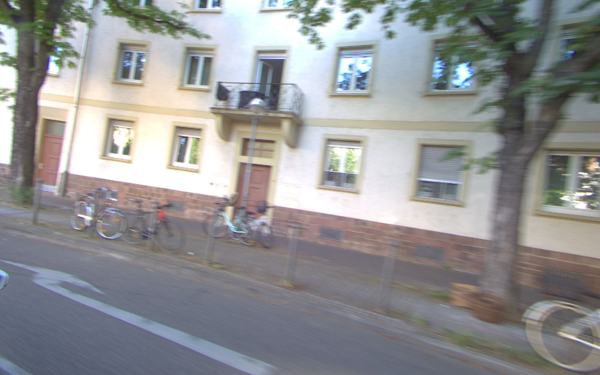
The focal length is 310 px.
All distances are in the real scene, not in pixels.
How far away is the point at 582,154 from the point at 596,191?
38.3 inches

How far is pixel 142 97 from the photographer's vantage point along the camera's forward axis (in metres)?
12.8

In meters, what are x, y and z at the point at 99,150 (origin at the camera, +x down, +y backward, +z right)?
(-1.43, -12.95, -8.20)

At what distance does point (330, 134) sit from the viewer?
10507 millimetres

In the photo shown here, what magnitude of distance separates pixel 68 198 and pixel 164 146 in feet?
15.1

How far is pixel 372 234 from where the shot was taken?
9.60 meters

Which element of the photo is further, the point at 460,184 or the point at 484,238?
the point at 460,184

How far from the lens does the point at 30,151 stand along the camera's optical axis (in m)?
9.50

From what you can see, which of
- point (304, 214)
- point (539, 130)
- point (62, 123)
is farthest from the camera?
point (62, 123)

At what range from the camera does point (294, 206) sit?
1081 cm

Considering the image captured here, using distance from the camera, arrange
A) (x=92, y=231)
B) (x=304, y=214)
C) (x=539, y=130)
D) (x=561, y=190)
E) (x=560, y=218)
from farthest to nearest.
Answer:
1. (x=304, y=214)
2. (x=561, y=190)
3. (x=560, y=218)
4. (x=92, y=231)
5. (x=539, y=130)

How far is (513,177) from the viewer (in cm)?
518

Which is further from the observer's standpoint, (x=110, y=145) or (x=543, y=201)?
(x=110, y=145)

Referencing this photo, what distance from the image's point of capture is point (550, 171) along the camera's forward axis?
26.9 ft

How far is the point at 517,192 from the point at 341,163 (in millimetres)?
5848

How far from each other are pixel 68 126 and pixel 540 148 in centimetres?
1580

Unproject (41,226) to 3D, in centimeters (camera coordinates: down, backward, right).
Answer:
(88, -729, -599)

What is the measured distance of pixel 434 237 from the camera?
347 inches

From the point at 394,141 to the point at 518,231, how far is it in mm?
5003

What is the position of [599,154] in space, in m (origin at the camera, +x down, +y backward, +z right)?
(-0.75, -7.37, 7.10)

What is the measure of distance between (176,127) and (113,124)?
115 inches

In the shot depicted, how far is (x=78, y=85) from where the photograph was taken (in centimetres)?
1304

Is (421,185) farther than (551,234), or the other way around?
(421,185)
